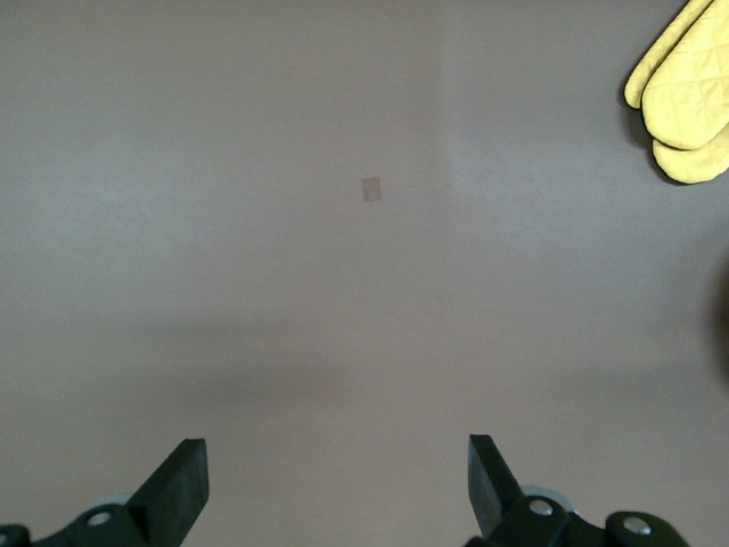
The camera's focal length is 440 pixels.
Q: How far away does the spot at pixel (427, 116) sit from the point where this was shot in inches?
A: 21.6 inches
Q: Tell me how far into the scene the spot at pixel (518, 343) sits, measured from the camera. [inches]
A: 22.3 inches
Q: Along the viewing direction, how far away is the spot at pixel (609, 104) in inches?
A: 21.2 inches
Q: What's the depth to the spot at pixel (530, 364) in inches?
A: 22.3 inches
Q: Please compute the straight-line distance between the spot at pixel (478, 241) and the spot at pixel (609, 104). [inches]
A: 9.1 inches
Q: Check whether the distance from the camera to the spot at pixel (105, 141) is below 9.7 inches.
A: No
